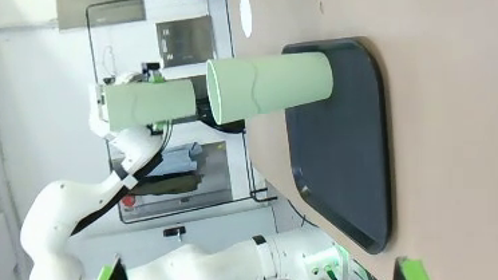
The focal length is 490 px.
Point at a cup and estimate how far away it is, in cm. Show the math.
Location: (246, 87)
Opposite edges: (264, 56), (275, 110)
Size in pixels = sqrt((275 - 264)**2 + (110 - 56)**2) = 55 px
Actual size ~ 7.1 cm
Distance from the camera = focal length * actual size / size in pixels = 490 * 7.1 / 55 = 63.3 cm
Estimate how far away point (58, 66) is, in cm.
403.3
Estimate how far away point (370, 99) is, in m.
0.54
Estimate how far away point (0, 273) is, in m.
3.60
